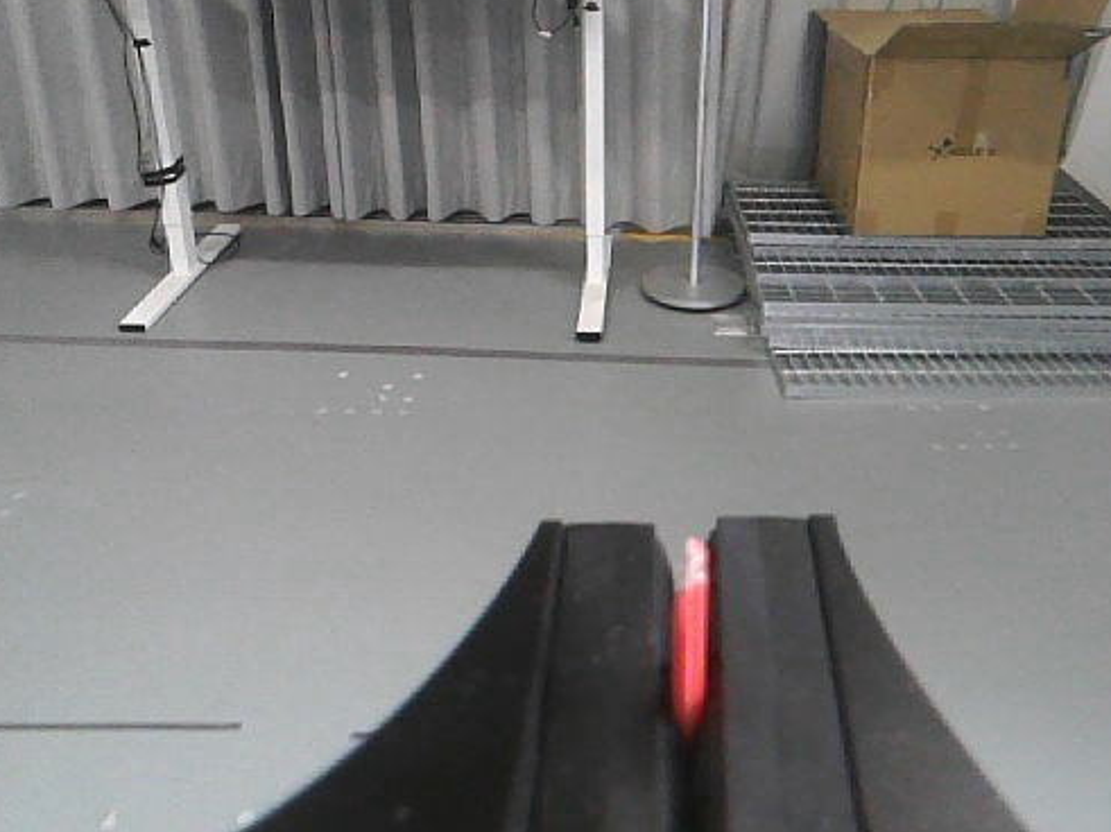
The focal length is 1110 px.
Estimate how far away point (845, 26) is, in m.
2.879
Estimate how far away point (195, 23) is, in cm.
295.1
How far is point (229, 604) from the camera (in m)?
1.684
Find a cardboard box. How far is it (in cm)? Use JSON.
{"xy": [944, 102], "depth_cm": 256.4}
